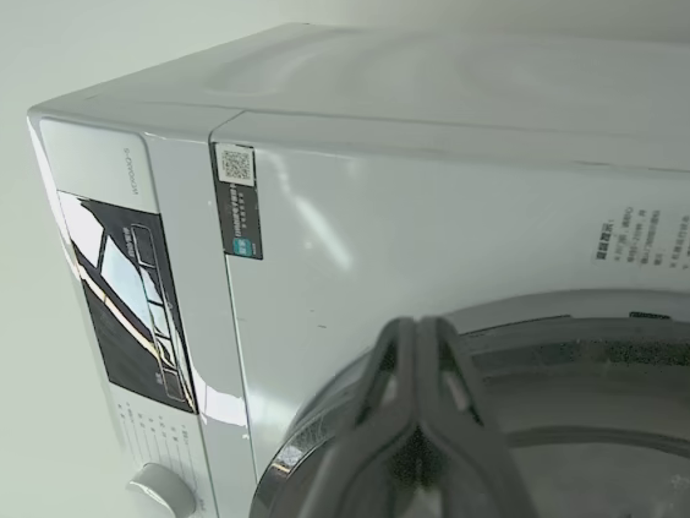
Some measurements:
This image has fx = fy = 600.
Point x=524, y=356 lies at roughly 28.0 cm from the camera.
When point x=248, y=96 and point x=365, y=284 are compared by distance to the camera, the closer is point x=365, y=284.
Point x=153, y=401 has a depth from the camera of 45.0 cm.
